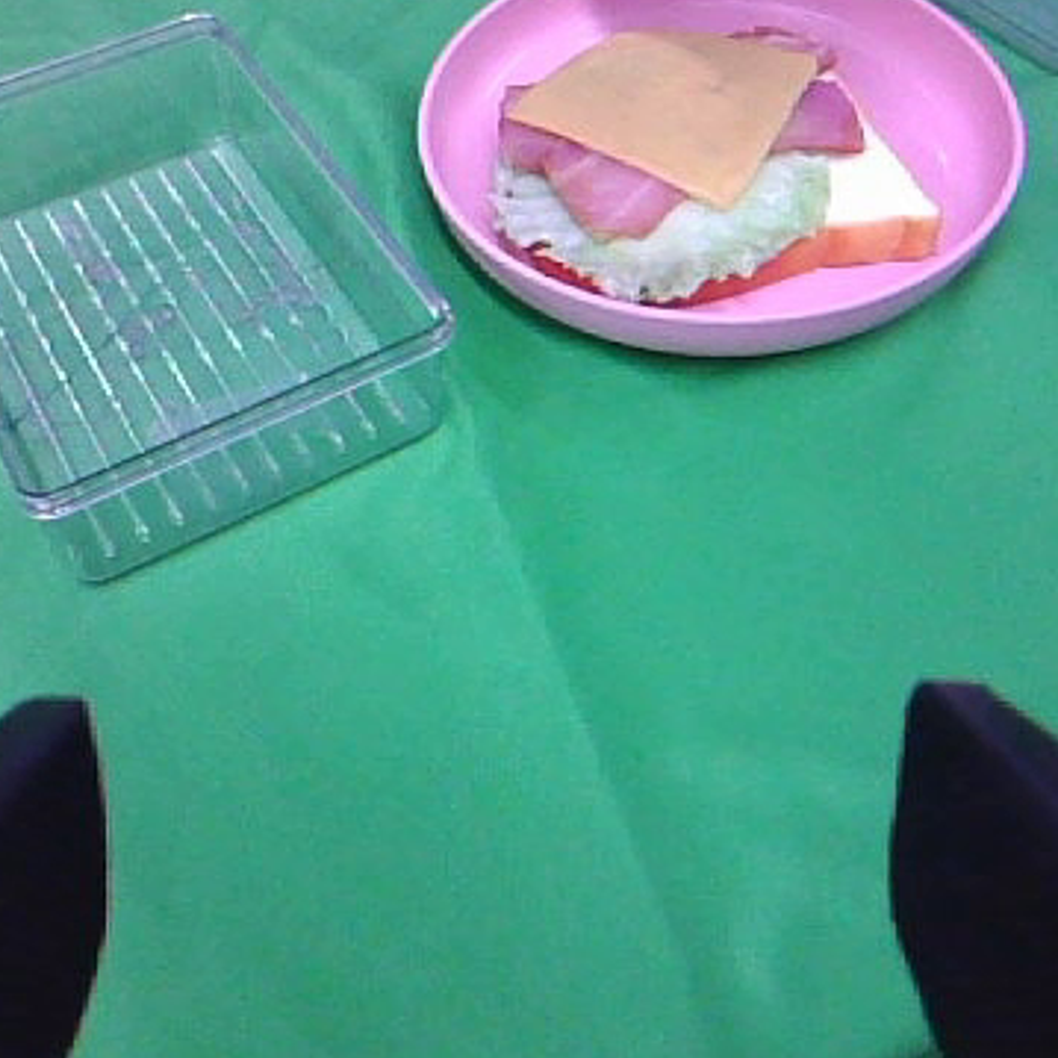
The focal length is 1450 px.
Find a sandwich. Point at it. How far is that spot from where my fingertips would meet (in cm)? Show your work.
Where the fingertips would meet: at (491, 792), depth ≈ 12.1 cm
Sandwich: at (679, 166), depth ≈ 47.8 cm
Forward = object depth − fingertip depth = 47.8 − 12.1 = 35.7 cm
Right of the fingertips ≈ 6.2 cm
Down from the fingertips ≈ -11.2 cm
Straight-line distance = √(forward² + right² + down²) = √(35.7² + 6.2² + (-11.2)²) = 37.9 cm
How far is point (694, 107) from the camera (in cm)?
49.2
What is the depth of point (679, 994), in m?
0.347
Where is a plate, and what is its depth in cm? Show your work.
Position in the image: (920, 75)
Opposite edges: (419, 148), (1024, 148)
Apparent size = 1024 − 419 = 605 px
Real size ≈ 20.6 cm
Depth = focal length × real size ÷ apparent size = 1450 × 20.6 ÷ 605 = 49.4 cm
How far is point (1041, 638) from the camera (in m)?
0.407
